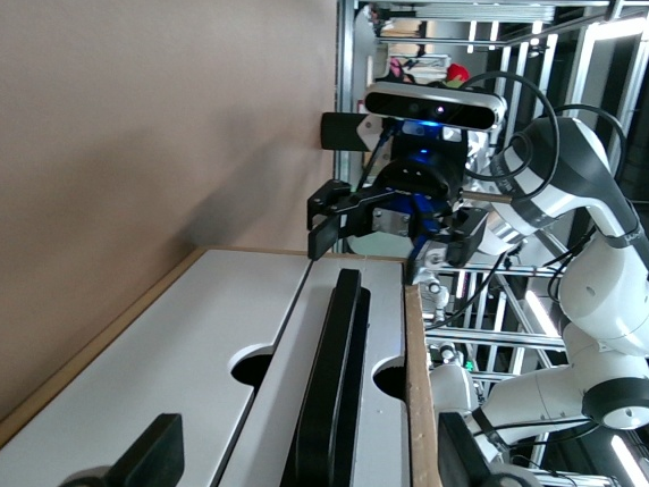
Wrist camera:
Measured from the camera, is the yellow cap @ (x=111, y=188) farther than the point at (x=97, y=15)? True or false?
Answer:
yellow cap not found
Locate a handle and estimate the distance from the camera (cm).
Answer:
(x=334, y=389), 19.7 cm
How far away from the viewer does the point at (x=502, y=173) sit?
Answer:
48.6 cm
Can you tell me which is farther away, the point at (x=101, y=192) or the point at (x=599, y=170)?
Answer:
the point at (x=599, y=170)
